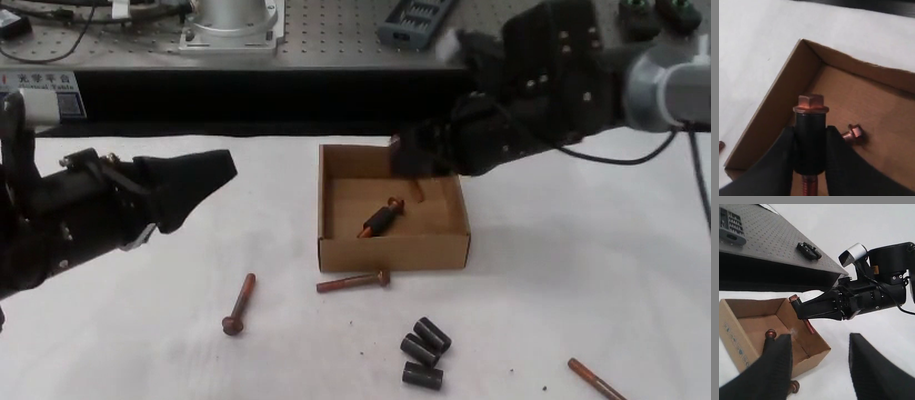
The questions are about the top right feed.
### whats closer to the camera the surface at x=800, y=113 or the surface at x=842, y=167
the surface at x=842, y=167

### Give the depth of the surface at x=782, y=7 relative to the camera. No need to be exact. Don't use digits.
three hundred eight millimetres

### Is the black sleeve near x=810, y=139 nearer than 67 millimetres to the camera or not? True or false?
false

### So how far away from us is the surface at x=802, y=123 in this picture? No need to be exact. Don't use digits.
one hundred six millimetres

### From this vantage point, how far off is the surface at x=798, y=116? No need to be exact. Don't use digits.
one hundred seven millimetres

### Tell me the distance between the surface at x=782, y=7 and the surface at x=802, y=123. No need to be exact. Don't use digits.
two hundred fifty-nine millimetres

### Tell me the distance from the camera to the surface at x=878, y=30. No need to be exact. Don't use digits.
two hundred twenty-four millimetres

### Work out how far the surface at x=753, y=129 is from the camera's viewpoint. No need to be exact. Don't use digits.
one hundred ninety-nine millimetres

